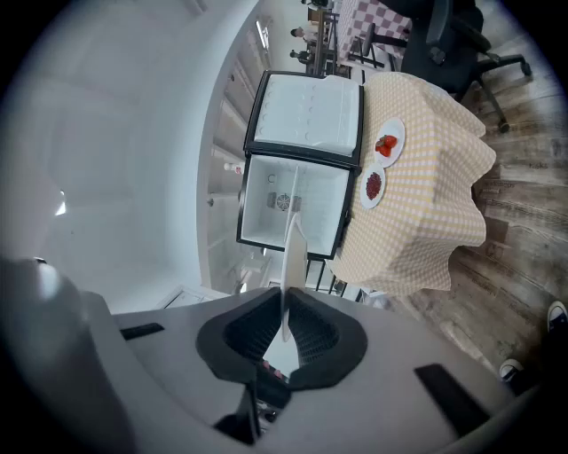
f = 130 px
The point at <213, 107> is farther from the camera than the point at <268, 113> by 77.8cm.
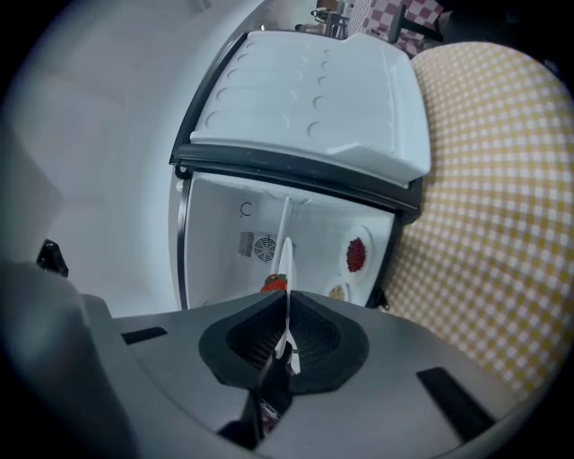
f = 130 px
The point at <345, 236> is farther from the camera than the point at <260, 112> by 23.2cm.
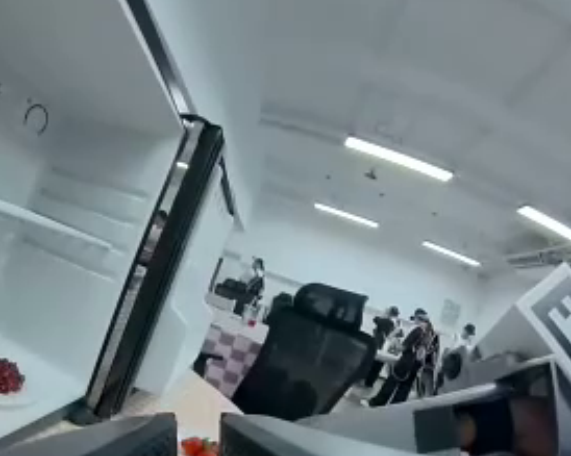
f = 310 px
The point at <411, 265> is farther from the camera than the point at <7, 409> by 568.8cm.
